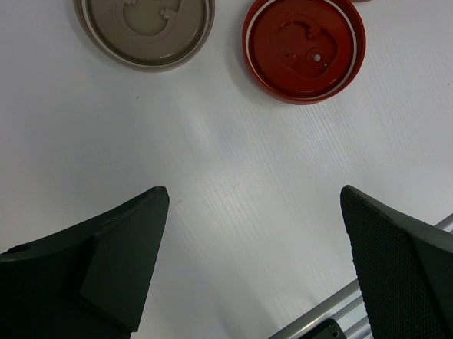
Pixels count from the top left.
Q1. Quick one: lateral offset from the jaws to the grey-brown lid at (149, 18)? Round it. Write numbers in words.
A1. Left by nine centimetres

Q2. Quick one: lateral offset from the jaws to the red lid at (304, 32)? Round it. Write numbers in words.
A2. Right by five centimetres

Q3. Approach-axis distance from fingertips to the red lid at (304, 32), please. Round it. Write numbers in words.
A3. Twenty centimetres

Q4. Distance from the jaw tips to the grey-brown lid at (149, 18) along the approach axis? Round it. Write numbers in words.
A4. Eighteen centimetres

